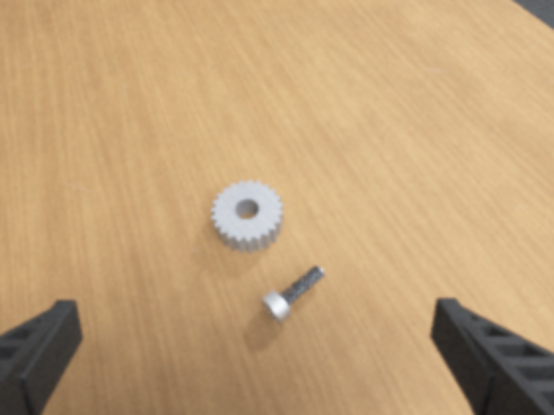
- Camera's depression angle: 57 deg
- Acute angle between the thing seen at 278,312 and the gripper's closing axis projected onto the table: 38 deg
